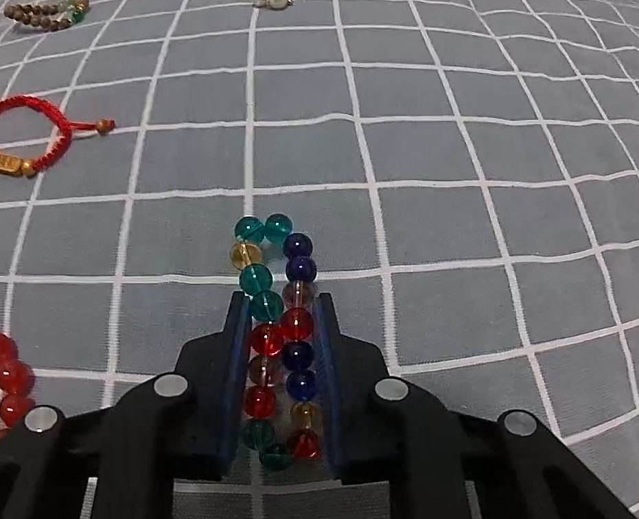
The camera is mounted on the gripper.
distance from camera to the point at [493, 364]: 134 millimetres.
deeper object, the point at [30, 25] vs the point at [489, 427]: The point at [30, 25].
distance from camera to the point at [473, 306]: 145 millimetres.
